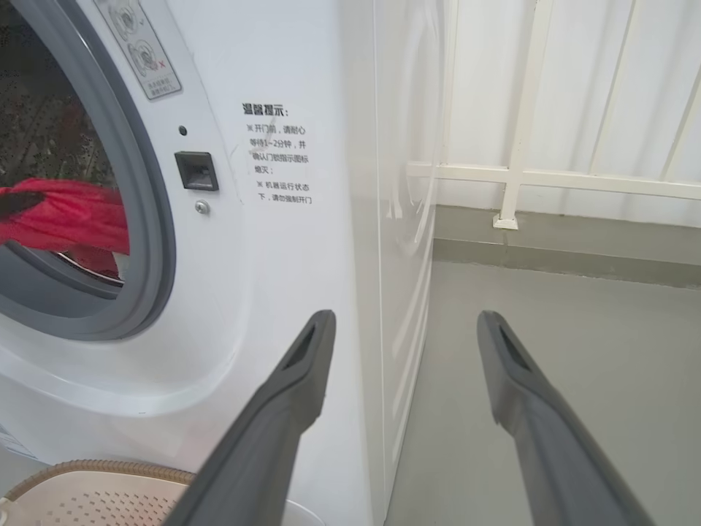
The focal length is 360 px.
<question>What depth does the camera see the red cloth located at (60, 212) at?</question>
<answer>33.0 cm</answer>
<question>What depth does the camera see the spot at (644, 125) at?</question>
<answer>96.8 cm</answer>
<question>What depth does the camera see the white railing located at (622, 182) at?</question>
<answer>95.6 cm</answer>
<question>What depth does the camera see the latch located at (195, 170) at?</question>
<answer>23.6 cm</answer>
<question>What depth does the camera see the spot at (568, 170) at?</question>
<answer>109.3 cm</answer>
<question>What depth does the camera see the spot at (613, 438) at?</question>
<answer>53.5 cm</answer>
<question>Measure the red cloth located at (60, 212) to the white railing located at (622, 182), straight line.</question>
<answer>121.5 cm</answer>
